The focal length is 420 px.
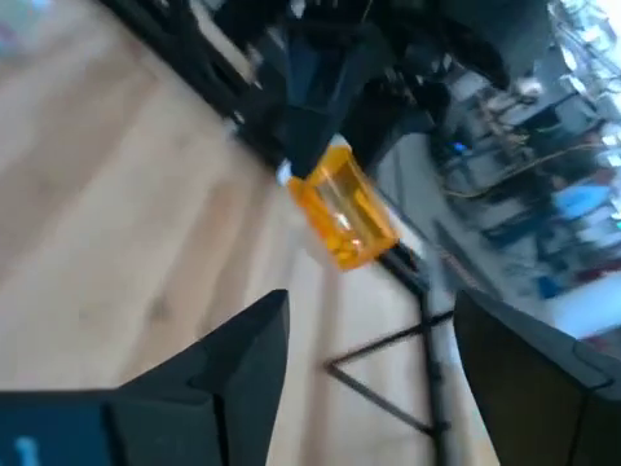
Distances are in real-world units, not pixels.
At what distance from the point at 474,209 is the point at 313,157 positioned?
5.063 meters

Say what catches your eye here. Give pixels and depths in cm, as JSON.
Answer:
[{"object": "held bottle", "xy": [347, 206], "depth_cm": 22.7}]

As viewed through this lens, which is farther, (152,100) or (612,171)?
(612,171)

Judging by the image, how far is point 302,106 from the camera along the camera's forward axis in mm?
218

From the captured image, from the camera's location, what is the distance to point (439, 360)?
63.9 centimetres

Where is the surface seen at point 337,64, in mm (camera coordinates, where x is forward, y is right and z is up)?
(210, 14, 85)

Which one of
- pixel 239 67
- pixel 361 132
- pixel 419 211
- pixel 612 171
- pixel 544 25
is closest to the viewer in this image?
pixel 544 25

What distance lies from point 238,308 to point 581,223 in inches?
201.51

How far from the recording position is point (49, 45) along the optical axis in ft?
1.266

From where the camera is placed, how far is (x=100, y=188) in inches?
13.83

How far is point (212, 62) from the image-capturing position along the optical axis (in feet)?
1.848

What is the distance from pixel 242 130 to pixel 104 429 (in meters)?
0.522

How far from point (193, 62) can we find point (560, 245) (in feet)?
16.746

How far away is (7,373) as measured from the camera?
0.803 ft

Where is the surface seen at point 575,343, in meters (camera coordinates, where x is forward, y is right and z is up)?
(0.072, 0.047, -0.020)

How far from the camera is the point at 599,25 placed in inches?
168.05

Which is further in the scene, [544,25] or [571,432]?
[544,25]

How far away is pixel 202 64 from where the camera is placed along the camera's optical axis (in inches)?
20.09
